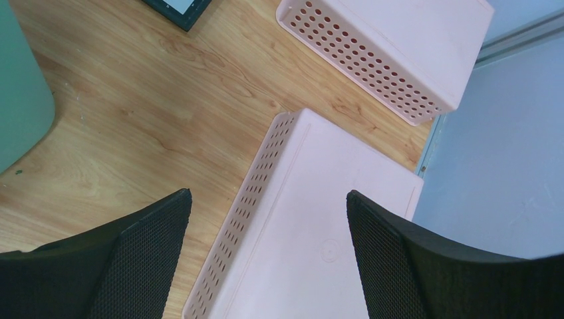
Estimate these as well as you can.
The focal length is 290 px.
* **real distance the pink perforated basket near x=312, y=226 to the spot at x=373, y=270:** 205 millimeters
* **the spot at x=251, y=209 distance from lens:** 306 millimeters
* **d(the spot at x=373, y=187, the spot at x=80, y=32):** 379 millimeters
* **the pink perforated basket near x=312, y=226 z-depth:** 310 millimeters
